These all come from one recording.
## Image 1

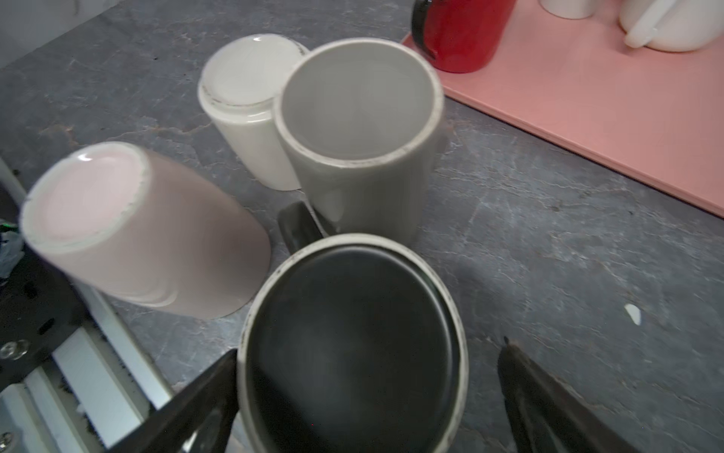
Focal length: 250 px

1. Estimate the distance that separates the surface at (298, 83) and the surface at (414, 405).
About 13.2 cm.
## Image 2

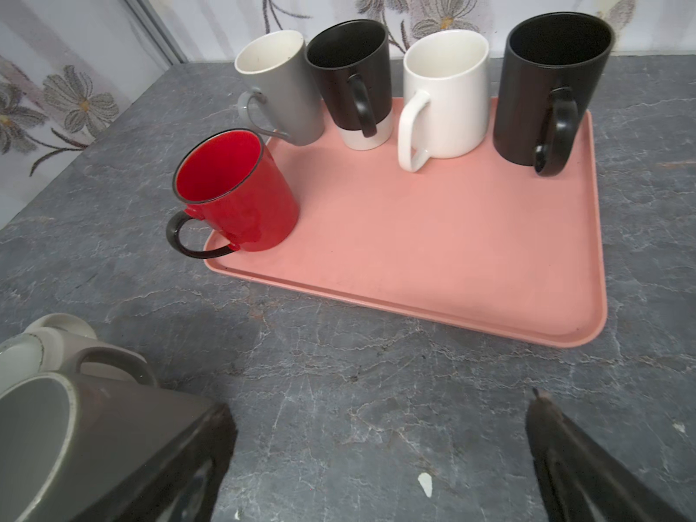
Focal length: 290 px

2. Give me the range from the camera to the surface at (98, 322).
Somewhere near 35.6 cm.
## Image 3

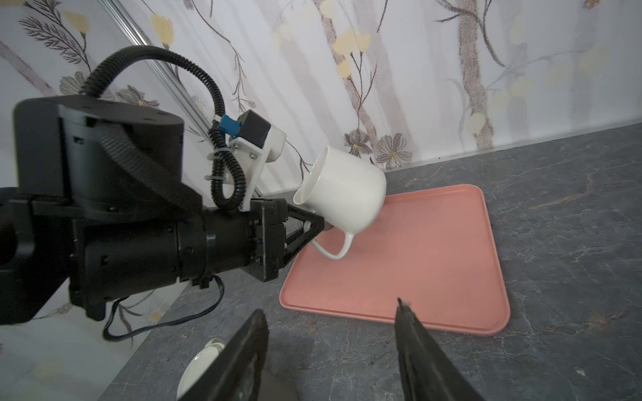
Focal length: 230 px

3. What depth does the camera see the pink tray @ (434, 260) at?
I'd say 37.5 cm.
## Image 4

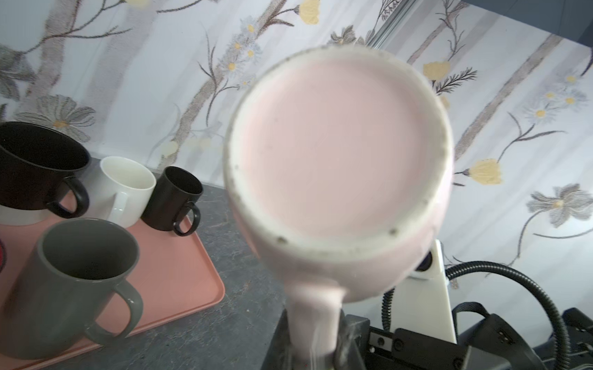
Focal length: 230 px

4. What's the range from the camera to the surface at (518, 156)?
Roughly 56.7 cm.
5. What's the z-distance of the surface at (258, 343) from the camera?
43.8 cm.
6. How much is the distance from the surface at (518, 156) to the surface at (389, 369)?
roughly 68.3 cm
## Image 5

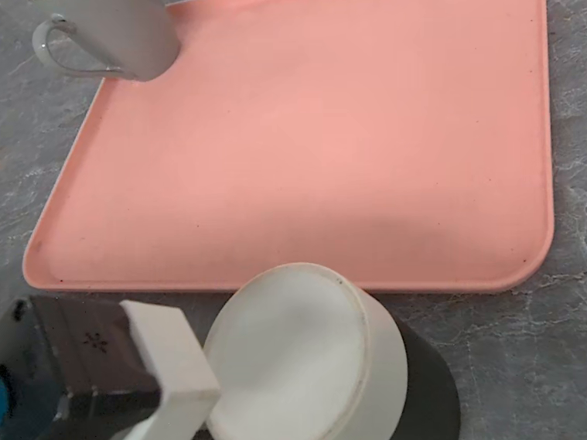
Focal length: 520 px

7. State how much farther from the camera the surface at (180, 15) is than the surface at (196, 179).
It's 10.8 cm farther away.
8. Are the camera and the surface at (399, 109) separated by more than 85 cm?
no
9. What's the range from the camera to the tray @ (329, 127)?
It's 36.3 cm away.
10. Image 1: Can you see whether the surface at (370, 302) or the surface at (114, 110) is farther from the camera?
It would be the surface at (114, 110).
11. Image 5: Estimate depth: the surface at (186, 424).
The camera is 13.3 cm from the surface at (186, 424).
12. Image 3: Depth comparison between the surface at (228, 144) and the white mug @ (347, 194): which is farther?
The white mug @ (347, 194) is further.
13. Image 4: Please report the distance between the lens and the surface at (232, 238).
Approximately 63.0 cm.
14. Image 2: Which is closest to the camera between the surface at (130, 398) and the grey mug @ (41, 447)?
Pretty sure it's the grey mug @ (41, 447).
